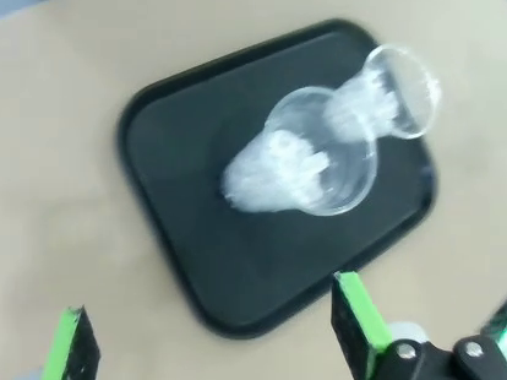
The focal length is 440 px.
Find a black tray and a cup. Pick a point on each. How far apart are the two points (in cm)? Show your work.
Black tray: at (251, 270), depth ≈ 44.9 cm
Cup: at (298, 166), depth ≈ 34.8 cm
Offset in the image plane ≈ 10.8 cm
Depth offset = 44.9 − 34.8 = 10.1 cm
Straight-line distance = √(offset in the image plane² + depth offset²) = √(10.8² + 10.1²) = 14.8 cm
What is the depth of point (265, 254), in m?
0.46
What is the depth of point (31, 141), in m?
0.41
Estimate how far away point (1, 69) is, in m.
0.40
